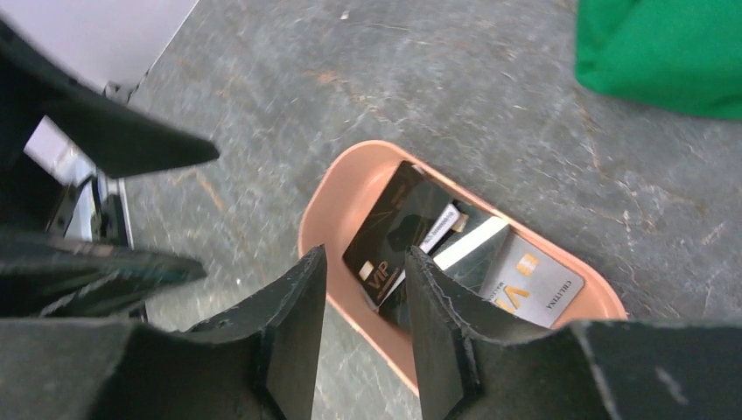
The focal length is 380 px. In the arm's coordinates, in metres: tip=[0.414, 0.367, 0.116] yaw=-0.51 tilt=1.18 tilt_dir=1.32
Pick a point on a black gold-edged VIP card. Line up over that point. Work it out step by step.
Black gold-edged VIP card: at (413, 200)
Spot straight below the gripper: (455, 268)
Offset right in the picture ≈ -0.019 m
Offset up in the picture ≈ 0.043 m
Picture right, in the arm's axes = (cos(yaw), sin(yaw)) = (cos(-0.51), sin(-0.51)) = (0.873, -0.488)
Picture up, in the arm's axes = (-sin(yaw), cos(yaw)) = (0.488, 0.873)
Move = offset right × picture right + offset up × picture up = -0.019 × (0.873, -0.488) + 0.043 × (0.488, 0.873) = (0.004, 0.047) m
Target = tip + move = (0.414, 0.367) + (0.004, 0.047) = (0.418, 0.414) m
Distance to move = √(0.004² + 0.047²) = 0.047 m
Already lined up (within 0.02 m)? 0.047 ≥ 0.02, so no
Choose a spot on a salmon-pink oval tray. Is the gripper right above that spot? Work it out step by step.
Salmon-pink oval tray: at (361, 170)
Spot straight below the gripper: (455, 268)
Offset right in the picture ≈ -0.055 m
Offset up in the picture ≈ 0.068 m
Picture right, in the arm's axes = (cos(yaw), sin(yaw)) = (cos(-0.51), sin(-0.51)) = (0.873, -0.488)
Picture up, in the arm's axes = (-sin(yaw), cos(yaw)) = (0.488, 0.873)
Move = offset right × picture right + offset up × picture up = -0.055 × (0.873, -0.488) + 0.068 × (0.488, 0.873) = (-0.015, 0.086) m
Target = tip + move = (0.414, 0.367) + (-0.015, 0.086) = (0.399, 0.453) m
Distance to move = √((-0.015)² + 0.086²) = 0.087 m
Lined up (within 0.02 m)? 0.087 ≥ 0.02, so no
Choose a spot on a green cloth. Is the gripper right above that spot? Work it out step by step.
Green cloth: at (658, 45)
Spot straight below the gripper: (455, 268)
Offset right in the picture ≈ 0.111 m
Offset up in the picture ≈ 0.087 m
Picture right, in the arm's axes = (cos(yaw), sin(yaw)) = (cos(-0.51), sin(-0.51)) = (0.873, -0.488)
Picture up, in the arm's axes = (-sin(yaw), cos(yaw)) = (0.488, 0.873)
Move = offset right × picture right + offset up × picture up = 0.111 × (0.873, -0.488) + 0.087 × (0.488, 0.873) = (0.139, 0.022) m
Target = tip + move = (0.414, 0.367) + (0.139, 0.022) = (0.553, 0.389) m
Distance to move = √(0.139² + 0.022²) = 0.141 m
Lined up (within 0.02 m)? 0.141 ≥ 0.02, so no
